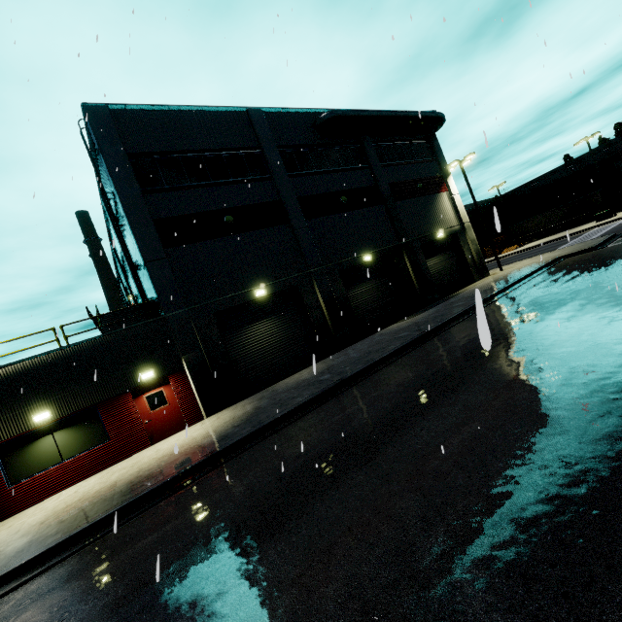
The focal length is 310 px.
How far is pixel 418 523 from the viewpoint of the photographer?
4.04 meters

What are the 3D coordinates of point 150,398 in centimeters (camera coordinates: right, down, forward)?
(-682, 373, 1320)

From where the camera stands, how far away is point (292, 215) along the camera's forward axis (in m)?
17.9

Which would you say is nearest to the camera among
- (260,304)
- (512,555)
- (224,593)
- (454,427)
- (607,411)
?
(512,555)

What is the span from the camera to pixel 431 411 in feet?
22.7

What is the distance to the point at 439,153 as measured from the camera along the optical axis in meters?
26.2

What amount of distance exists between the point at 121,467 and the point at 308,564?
10024 mm

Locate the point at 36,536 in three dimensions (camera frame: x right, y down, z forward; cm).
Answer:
(-692, 570, 784)

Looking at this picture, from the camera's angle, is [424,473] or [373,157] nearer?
[424,473]

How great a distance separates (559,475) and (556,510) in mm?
613

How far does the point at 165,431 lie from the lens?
13.2 m

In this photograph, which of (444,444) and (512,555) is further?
(444,444)

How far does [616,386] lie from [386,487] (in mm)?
4280

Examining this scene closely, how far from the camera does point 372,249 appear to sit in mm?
20781

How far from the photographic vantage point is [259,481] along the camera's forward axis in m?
6.79

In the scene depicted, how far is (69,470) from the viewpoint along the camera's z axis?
37.5ft

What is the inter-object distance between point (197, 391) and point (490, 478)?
1218cm

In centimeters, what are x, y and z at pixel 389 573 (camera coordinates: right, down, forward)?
(88, 297, 351)

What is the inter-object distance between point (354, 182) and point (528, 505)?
20622 mm

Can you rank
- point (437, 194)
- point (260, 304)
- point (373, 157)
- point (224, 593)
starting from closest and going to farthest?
1. point (224, 593)
2. point (260, 304)
3. point (373, 157)
4. point (437, 194)

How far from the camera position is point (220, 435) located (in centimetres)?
1038

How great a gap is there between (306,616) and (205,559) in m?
2.35
